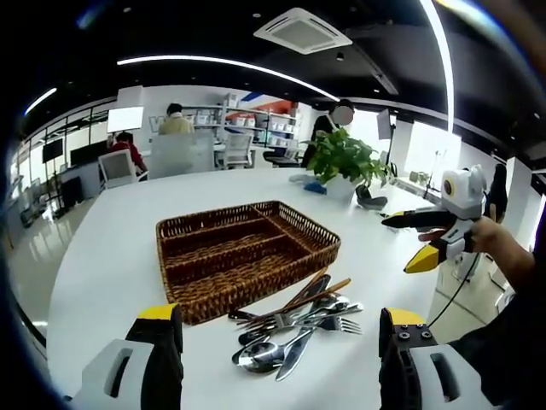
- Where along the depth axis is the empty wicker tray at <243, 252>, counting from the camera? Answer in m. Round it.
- It's roughly 0.32 m from the lens.
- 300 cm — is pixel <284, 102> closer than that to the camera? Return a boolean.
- false
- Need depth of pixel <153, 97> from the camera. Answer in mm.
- 2731 mm, roughly.
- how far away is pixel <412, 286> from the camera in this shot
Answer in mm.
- It's roughly 324 mm from the lens.
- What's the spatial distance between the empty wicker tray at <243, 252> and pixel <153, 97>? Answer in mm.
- The distance is about 4942 mm.
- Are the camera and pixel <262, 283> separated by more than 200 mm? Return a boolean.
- true
